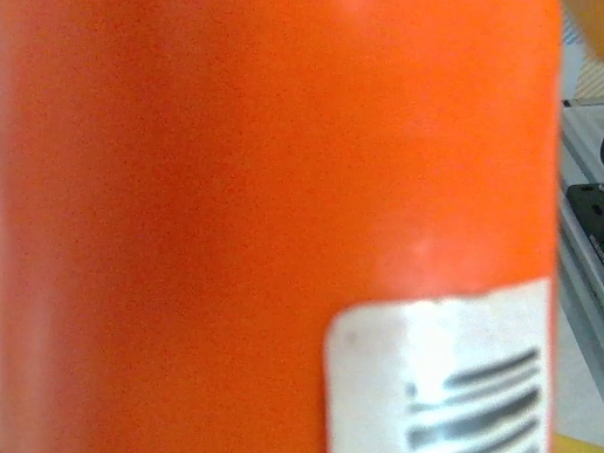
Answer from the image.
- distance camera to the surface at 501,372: 2 in.
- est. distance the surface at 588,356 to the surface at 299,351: 15 in.
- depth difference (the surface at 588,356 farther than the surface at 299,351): 12 in.
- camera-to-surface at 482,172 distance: 2 in.
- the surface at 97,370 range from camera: 2 in.
